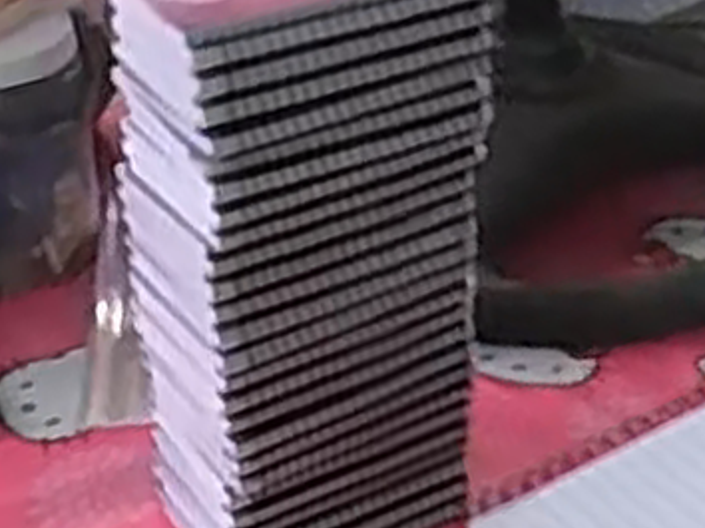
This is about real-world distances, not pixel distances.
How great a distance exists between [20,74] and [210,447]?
11.96 inches

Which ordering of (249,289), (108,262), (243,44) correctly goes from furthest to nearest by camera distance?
1. (108,262)
2. (249,289)
3. (243,44)

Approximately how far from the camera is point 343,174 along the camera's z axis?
617 millimetres

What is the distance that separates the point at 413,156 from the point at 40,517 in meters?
0.270

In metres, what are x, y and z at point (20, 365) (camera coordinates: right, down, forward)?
(-0.188, 0.058, 0.857)

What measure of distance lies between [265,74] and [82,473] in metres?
0.288

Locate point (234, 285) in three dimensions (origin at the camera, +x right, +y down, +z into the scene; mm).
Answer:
(-48, 9, 614)

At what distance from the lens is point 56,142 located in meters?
0.896

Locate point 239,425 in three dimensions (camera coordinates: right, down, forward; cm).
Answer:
(-4.8, 6.9, 65.4)

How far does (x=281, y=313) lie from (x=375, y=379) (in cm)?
6.6

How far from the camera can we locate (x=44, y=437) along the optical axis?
31.76 inches

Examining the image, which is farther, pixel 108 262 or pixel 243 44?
pixel 108 262

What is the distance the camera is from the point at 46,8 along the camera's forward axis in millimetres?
872

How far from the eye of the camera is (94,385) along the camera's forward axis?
83.1 cm

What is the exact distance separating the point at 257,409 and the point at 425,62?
16.6 centimetres

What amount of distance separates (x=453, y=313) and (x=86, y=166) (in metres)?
0.315

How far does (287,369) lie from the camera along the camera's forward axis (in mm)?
651

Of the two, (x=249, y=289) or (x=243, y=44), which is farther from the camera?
(x=249, y=289)

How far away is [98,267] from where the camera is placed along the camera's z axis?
0.908 meters

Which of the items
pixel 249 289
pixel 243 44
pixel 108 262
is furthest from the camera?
pixel 108 262

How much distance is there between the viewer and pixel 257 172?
0.593 meters

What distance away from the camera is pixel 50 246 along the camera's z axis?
0.930 m

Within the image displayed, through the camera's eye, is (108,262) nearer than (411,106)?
No
